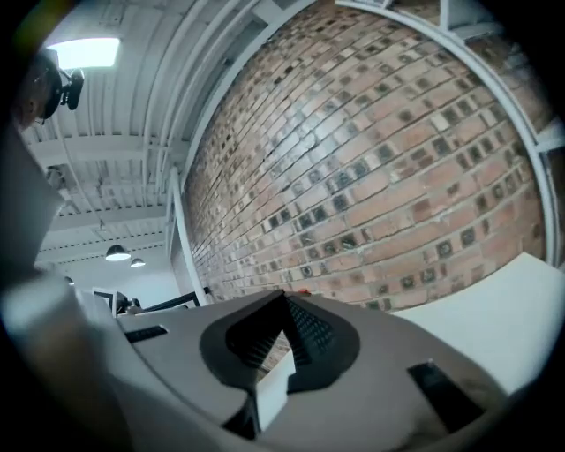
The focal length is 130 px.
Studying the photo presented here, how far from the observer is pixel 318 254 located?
18.48 inches

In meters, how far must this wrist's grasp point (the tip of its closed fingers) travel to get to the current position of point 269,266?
0.56

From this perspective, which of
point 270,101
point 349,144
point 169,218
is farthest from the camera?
point 169,218

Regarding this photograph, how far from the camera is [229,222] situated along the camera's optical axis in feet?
2.77

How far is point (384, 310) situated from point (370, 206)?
0.34m

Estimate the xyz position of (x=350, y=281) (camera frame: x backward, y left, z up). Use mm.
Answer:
(-402, -225, -196)

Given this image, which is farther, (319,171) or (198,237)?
(198,237)

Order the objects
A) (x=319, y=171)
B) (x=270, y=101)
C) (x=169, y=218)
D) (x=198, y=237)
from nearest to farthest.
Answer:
1. (x=319, y=171)
2. (x=270, y=101)
3. (x=198, y=237)
4. (x=169, y=218)

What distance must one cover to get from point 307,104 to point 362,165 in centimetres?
32.8

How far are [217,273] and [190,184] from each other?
1.13m

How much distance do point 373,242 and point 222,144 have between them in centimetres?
104.3

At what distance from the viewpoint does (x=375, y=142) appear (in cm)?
30.4

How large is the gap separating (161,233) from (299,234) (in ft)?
17.59

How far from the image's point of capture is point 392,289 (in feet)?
1.03

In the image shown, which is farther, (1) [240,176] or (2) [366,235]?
(1) [240,176]

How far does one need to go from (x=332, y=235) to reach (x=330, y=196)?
0.13 metres

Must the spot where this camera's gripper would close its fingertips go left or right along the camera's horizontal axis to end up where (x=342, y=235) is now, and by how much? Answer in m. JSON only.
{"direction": "right", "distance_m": 0.199}

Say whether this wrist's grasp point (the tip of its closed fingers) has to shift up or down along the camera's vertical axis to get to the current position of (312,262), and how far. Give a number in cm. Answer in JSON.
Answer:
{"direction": "down", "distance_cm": 9.7}

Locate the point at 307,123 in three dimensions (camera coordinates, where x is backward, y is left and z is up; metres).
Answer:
(-0.425, -0.091, 0.374)

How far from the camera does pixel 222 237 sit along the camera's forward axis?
3.099 ft

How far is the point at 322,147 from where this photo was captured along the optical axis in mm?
409

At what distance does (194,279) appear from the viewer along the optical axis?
116.4 cm

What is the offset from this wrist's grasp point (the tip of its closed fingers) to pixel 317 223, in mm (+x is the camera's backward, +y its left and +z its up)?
(-353, -127, 51)

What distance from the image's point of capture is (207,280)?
137.9 cm

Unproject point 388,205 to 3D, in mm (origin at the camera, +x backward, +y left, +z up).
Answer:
(-311, -292, 50)

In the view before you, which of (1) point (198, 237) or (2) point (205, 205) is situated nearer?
(2) point (205, 205)

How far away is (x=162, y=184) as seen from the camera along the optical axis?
1.63m
